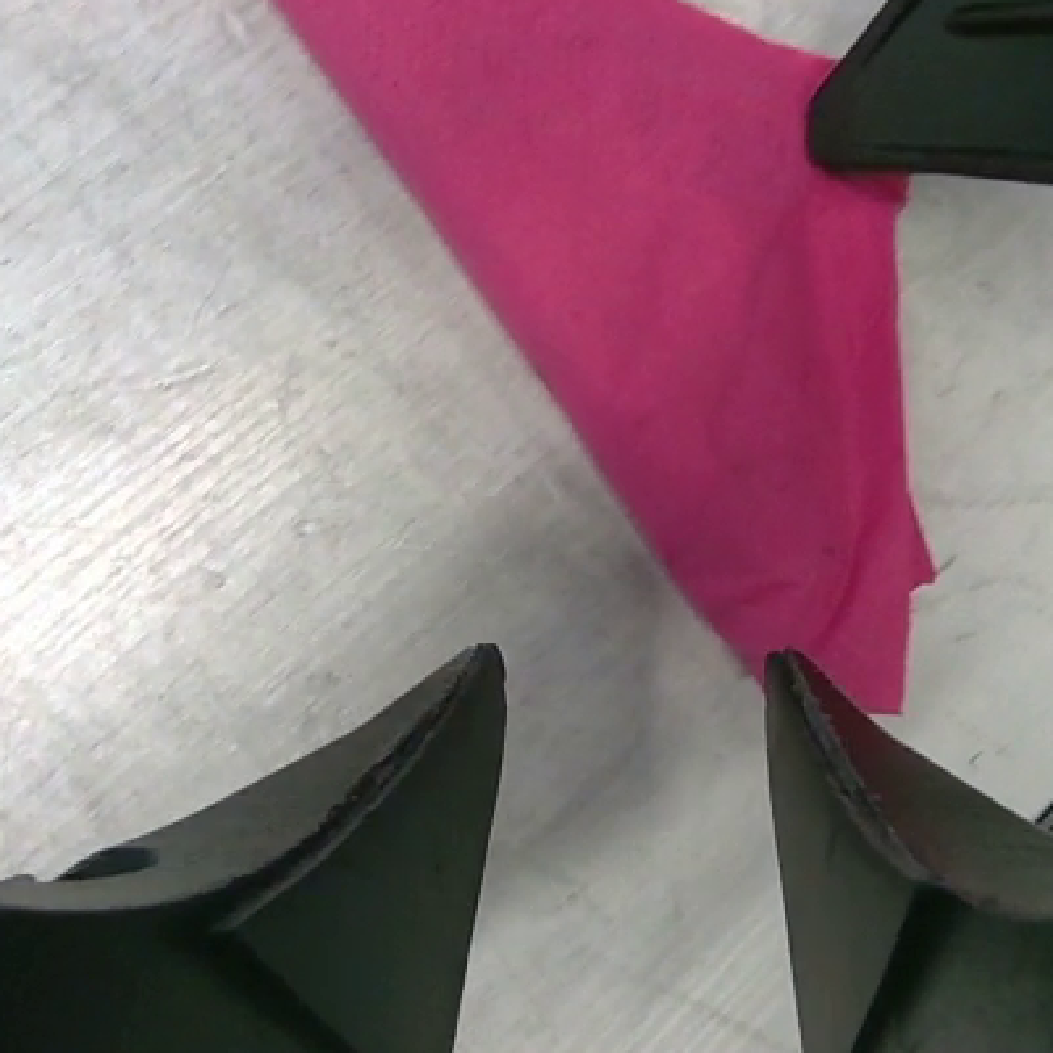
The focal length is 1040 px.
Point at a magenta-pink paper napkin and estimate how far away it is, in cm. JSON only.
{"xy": [592, 137], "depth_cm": 18.2}
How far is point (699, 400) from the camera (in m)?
0.189
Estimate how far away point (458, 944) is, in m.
0.121
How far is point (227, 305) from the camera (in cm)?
17.8
